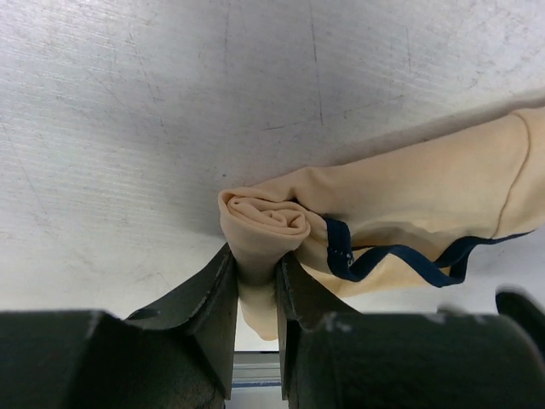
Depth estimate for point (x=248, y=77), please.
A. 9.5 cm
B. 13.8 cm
A. 9.5 cm
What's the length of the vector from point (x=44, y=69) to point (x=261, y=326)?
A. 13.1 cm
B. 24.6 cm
A. 13.1 cm
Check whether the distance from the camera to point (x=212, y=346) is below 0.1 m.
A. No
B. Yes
B. Yes
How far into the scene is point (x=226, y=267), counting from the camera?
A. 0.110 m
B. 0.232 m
A. 0.110 m
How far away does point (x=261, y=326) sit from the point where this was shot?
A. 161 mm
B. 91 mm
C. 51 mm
A. 161 mm
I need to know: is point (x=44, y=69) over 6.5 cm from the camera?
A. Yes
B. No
A. Yes
